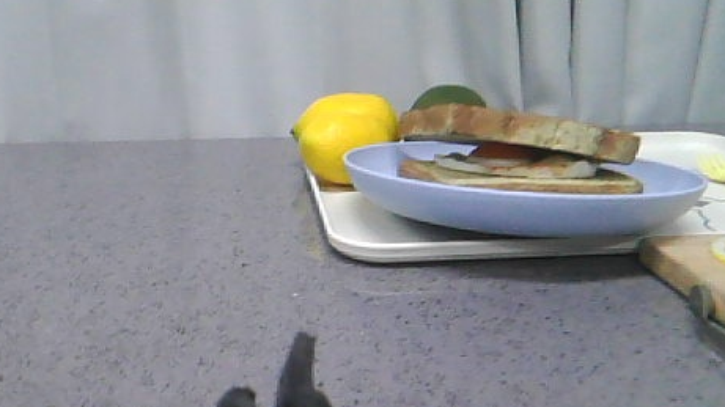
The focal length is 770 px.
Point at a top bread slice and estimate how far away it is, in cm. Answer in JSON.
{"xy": [518, 129], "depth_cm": 47.2}
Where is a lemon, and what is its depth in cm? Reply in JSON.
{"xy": [343, 132], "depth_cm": 57.7}
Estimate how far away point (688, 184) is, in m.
0.49
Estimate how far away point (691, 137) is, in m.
0.69
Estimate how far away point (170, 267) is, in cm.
46.3
